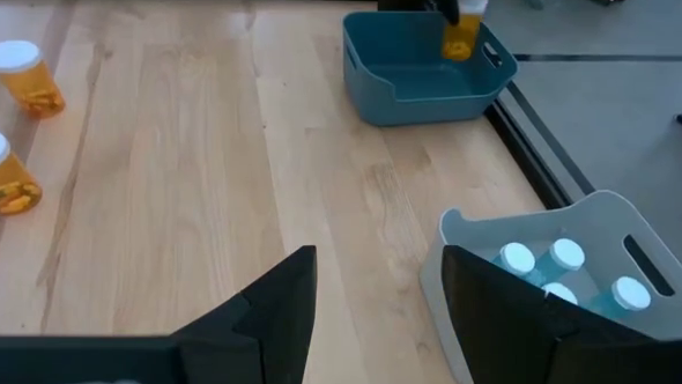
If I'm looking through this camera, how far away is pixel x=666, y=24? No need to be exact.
2824 millimetres
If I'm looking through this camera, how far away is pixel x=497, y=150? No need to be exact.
472 millimetres
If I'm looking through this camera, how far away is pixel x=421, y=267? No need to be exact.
346 millimetres
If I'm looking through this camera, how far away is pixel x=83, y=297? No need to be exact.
297 millimetres
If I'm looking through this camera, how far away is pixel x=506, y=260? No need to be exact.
300 millimetres
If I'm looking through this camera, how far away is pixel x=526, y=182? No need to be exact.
445 millimetres
